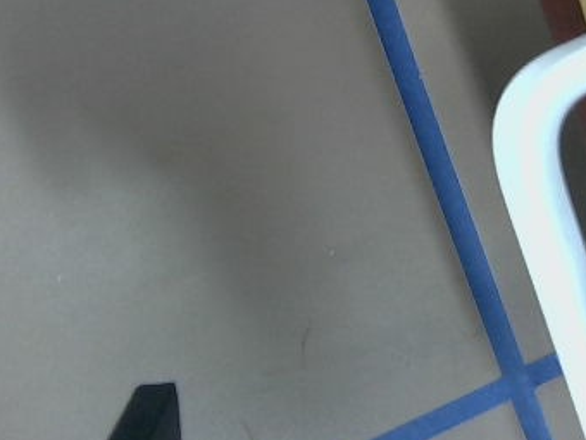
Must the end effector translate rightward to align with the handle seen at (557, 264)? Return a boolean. True
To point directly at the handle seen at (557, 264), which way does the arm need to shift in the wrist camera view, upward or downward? Up
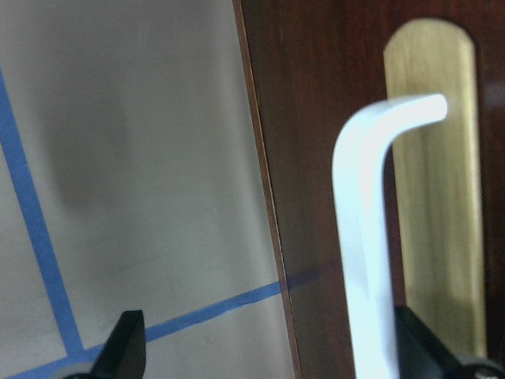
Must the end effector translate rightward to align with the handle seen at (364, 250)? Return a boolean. True
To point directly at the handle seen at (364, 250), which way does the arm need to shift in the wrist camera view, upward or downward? Up
